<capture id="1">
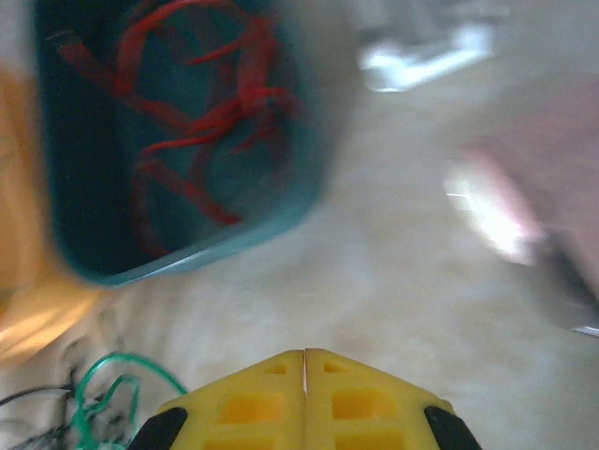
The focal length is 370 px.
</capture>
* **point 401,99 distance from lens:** 20.6 centimetres
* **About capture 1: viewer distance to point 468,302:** 17.8 centimetres
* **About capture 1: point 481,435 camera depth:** 16.9 centimetres
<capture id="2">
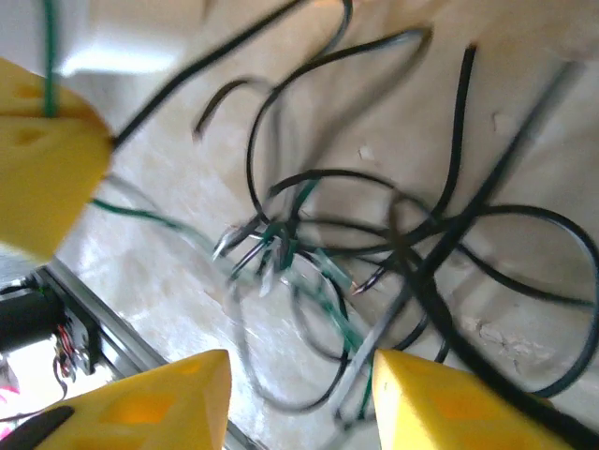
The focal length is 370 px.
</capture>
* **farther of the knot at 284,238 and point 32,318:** point 32,318
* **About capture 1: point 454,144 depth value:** 19.2 centimetres
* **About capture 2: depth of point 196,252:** 24.1 centimetres
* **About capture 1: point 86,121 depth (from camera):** 24.7 centimetres
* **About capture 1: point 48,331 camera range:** 26.2 centimetres
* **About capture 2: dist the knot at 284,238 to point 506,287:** 10.2 centimetres
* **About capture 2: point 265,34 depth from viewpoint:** 17.4 centimetres
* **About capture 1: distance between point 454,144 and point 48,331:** 29.6 centimetres
